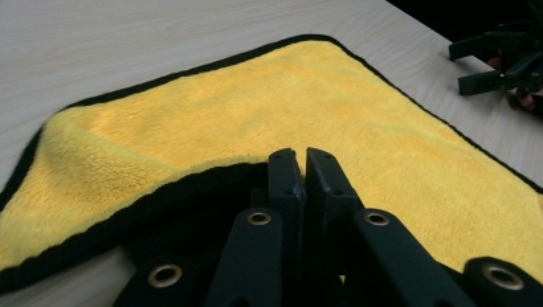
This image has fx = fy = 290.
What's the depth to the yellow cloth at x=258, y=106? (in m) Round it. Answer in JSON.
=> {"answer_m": 0.22}
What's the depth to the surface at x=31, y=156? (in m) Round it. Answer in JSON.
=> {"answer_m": 0.15}
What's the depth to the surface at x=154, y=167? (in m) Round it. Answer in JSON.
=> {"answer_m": 0.16}
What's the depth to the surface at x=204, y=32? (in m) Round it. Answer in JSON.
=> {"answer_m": 0.27}
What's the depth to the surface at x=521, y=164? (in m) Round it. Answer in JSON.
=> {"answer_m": 0.28}
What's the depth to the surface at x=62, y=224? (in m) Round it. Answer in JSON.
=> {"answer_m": 0.13}
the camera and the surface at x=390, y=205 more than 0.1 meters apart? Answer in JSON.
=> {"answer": true}
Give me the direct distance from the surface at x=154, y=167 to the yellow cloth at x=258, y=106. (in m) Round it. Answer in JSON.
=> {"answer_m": 0.09}
